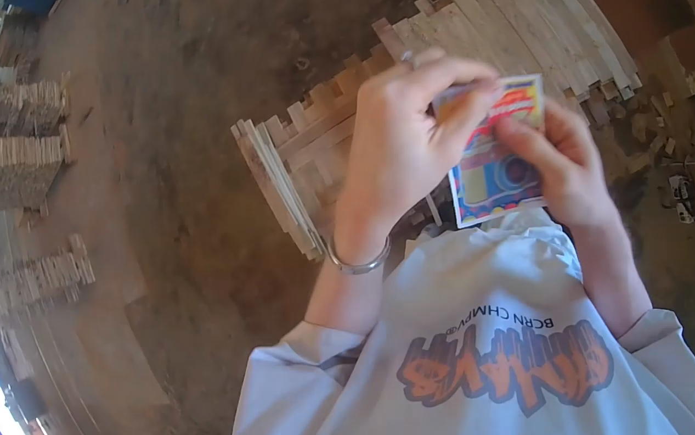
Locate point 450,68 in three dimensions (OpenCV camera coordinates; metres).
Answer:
(0.063, -0.094, 0.190)

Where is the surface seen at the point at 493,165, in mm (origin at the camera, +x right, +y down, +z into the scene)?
(106, -38, 230)

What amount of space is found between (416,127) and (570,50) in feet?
2.492

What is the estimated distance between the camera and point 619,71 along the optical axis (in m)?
0.590

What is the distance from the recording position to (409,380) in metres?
0.248

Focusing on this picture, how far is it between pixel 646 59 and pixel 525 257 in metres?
1.445

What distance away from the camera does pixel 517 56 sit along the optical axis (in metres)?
0.678

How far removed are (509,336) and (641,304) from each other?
6.87 inches

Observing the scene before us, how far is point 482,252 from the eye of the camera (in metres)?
0.407

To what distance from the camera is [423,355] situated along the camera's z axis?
0.909ft

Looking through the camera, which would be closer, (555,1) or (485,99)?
(485,99)

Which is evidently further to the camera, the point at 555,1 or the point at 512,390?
the point at 555,1

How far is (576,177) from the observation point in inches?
7.56

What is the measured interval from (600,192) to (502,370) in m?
0.158

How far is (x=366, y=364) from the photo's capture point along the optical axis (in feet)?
0.973

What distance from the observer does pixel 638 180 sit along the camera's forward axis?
3.333 feet

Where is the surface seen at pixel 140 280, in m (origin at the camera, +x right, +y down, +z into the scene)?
(-1.373, 0.403, 1.892)

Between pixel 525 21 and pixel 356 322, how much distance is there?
80.0 cm

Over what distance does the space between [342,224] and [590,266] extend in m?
0.241

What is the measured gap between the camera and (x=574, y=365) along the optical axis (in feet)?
0.659
